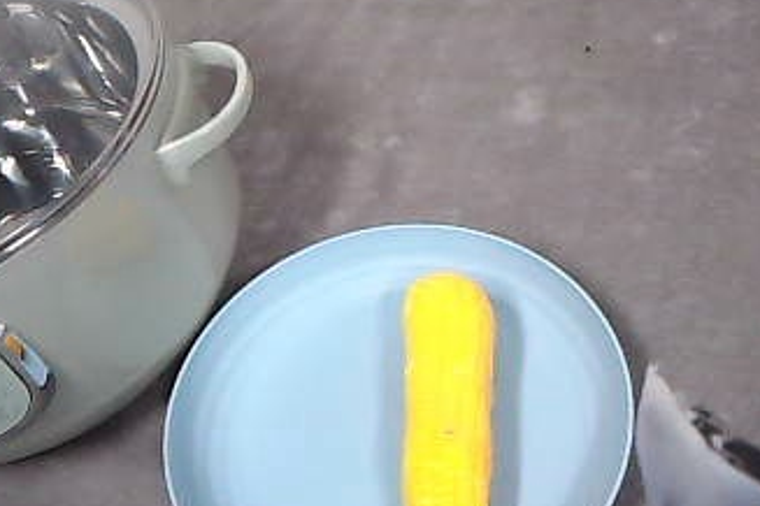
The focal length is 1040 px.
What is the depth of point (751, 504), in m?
0.107
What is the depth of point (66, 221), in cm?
41.0
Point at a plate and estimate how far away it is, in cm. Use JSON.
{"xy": [284, 405], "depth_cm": 47.6}
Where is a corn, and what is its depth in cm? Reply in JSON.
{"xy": [445, 312], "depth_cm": 44.8}
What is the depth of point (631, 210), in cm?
50.6
